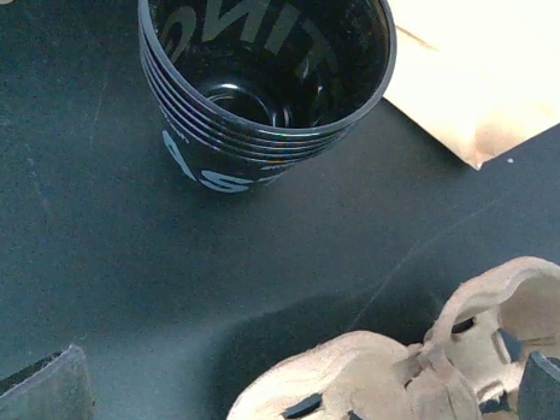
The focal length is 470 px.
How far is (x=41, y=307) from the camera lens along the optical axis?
22.1 cm

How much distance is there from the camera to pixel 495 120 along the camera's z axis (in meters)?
0.265

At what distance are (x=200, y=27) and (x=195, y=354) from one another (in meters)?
0.154

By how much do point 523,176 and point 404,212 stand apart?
102 millimetres

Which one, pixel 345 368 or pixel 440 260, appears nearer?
pixel 345 368

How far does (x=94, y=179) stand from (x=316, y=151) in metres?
0.129

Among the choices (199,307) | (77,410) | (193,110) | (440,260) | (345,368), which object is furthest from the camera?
(440,260)

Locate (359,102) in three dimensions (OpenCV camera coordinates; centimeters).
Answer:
(3.0, -4.0, 17.5)

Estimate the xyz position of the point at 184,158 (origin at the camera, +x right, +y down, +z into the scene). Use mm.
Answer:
(-41, -22, 205)

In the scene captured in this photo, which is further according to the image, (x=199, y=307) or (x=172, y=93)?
(x=199, y=307)

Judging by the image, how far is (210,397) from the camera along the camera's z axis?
0.754ft

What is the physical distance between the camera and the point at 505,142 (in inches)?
10.68

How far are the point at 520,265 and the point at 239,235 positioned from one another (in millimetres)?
151

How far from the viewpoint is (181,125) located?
0.541 ft

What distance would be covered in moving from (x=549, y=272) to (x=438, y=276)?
0.061 m

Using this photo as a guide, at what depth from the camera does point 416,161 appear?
29.7cm

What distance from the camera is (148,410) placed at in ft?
0.727

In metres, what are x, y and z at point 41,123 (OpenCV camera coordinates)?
(-0.120, -0.044, 0.243)

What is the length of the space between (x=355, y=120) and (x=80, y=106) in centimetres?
16.2

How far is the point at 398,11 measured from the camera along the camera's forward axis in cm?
24.5

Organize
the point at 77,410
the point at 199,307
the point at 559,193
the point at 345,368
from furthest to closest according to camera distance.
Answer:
the point at 559,193, the point at 199,307, the point at 345,368, the point at 77,410

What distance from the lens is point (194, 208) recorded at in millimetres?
252

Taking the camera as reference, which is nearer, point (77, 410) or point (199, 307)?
point (77, 410)
